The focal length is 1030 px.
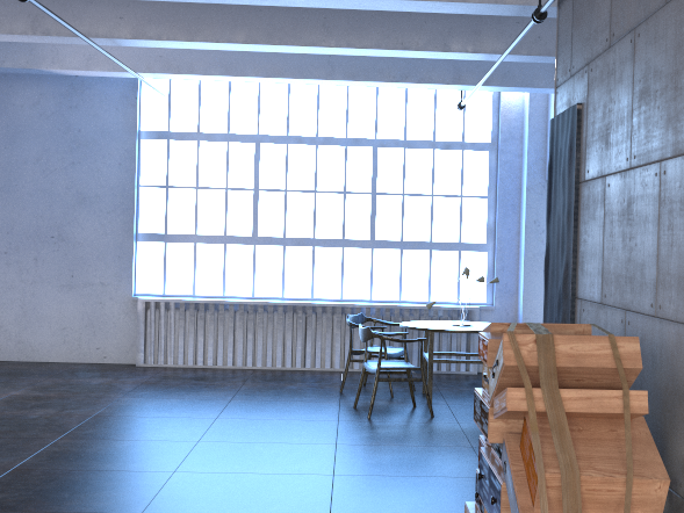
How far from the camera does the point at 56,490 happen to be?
6641 millimetres

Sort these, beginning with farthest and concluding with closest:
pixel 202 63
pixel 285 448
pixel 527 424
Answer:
pixel 202 63 → pixel 285 448 → pixel 527 424

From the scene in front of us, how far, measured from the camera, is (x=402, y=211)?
43.9 ft

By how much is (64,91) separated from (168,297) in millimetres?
2941

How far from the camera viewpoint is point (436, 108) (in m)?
13.4

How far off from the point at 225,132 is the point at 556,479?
34.1 feet

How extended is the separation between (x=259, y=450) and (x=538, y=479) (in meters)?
4.71

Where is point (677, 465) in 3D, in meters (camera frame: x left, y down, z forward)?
(-1.37, 0.86, 4.12)

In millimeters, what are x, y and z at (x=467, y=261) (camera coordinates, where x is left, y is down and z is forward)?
(-1645, 68, 13399)

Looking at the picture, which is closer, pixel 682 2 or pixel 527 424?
pixel 527 424

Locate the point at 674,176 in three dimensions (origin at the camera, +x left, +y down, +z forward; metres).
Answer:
(-1.41, -0.34, 4.28)

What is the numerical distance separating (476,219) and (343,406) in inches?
162

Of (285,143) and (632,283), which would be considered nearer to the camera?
(632,283)

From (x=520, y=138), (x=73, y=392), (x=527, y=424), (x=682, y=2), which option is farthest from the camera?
(x=520, y=138)

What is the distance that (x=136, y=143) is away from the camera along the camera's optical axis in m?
13.3

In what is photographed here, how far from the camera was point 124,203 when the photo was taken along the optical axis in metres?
13.3

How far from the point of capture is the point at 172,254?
13441 millimetres

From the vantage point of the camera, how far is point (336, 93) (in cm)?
1340

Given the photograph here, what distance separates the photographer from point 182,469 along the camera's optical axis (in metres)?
7.30

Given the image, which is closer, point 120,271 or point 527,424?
point 527,424

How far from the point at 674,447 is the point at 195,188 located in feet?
32.6

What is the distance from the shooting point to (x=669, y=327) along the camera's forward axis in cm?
429

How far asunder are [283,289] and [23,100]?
407 centimetres
